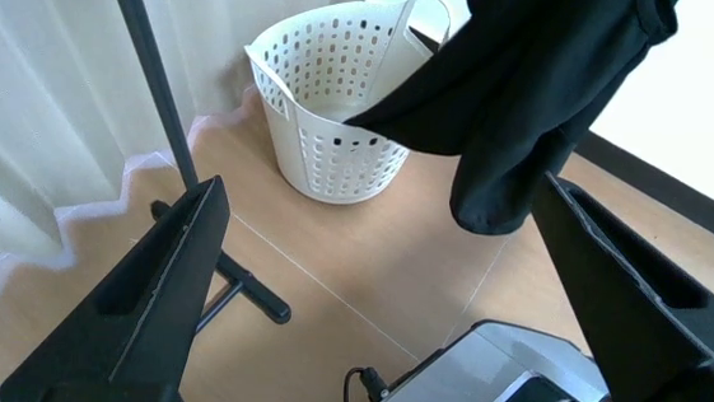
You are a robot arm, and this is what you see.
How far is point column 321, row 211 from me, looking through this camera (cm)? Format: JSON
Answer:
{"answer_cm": 104.1}
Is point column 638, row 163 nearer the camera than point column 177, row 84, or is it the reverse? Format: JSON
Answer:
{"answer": "point column 177, row 84"}
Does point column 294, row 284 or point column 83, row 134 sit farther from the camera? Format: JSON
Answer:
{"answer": "point column 294, row 284"}
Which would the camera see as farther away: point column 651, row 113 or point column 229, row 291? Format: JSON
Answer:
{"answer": "point column 651, row 113"}
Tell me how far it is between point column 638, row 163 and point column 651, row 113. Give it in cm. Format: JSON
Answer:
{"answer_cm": 15.7}
